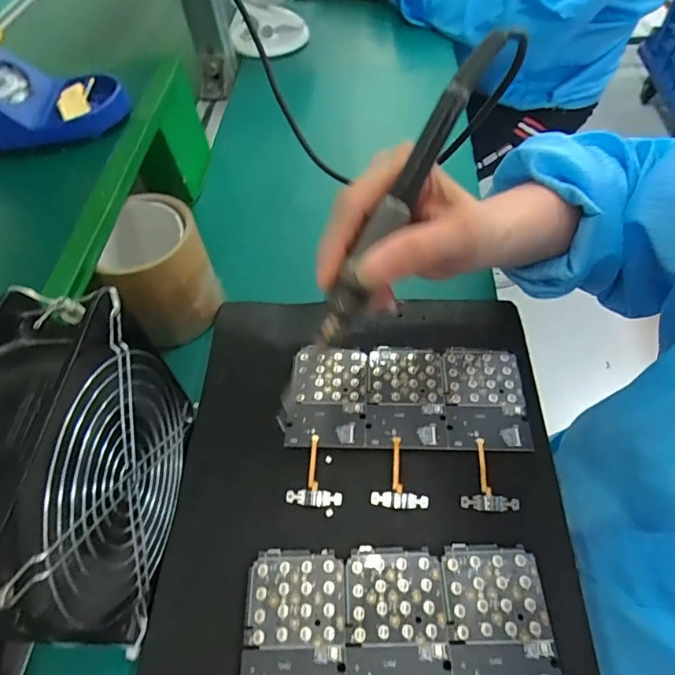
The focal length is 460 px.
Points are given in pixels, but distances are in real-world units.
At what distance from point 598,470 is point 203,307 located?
0.316 metres

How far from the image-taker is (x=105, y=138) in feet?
1.231

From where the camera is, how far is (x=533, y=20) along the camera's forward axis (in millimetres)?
582

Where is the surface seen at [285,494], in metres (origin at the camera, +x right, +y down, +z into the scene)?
(-0.034, 0.101, 0.299)

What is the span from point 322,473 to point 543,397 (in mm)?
998

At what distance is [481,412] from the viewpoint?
1.056 ft

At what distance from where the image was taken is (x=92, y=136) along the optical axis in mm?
370

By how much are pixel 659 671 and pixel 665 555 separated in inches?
2.34

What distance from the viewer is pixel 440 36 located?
2.137 feet

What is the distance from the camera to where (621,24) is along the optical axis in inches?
27.02

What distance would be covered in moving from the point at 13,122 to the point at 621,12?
0.787 m

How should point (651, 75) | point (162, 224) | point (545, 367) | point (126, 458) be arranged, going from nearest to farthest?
point (126, 458) → point (162, 224) → point (545, 367) → point (651, 75)

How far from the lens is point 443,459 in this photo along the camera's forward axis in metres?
0.308

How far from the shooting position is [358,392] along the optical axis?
335 millimetres

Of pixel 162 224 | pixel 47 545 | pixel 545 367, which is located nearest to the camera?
pixel 47 545

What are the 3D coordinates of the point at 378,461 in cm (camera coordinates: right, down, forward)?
(2.7, 8.3, 30.9)

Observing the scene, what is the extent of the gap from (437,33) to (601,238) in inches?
19.82

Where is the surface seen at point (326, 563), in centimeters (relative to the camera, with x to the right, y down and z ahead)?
(-0.6, 13.4, 27.4)

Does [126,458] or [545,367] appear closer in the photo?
[126,458]

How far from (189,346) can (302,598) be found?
21.4cm

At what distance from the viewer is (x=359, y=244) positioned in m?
0.226

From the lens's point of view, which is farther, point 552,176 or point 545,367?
point 545,367

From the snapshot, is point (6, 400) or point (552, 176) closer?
point (6, 400)
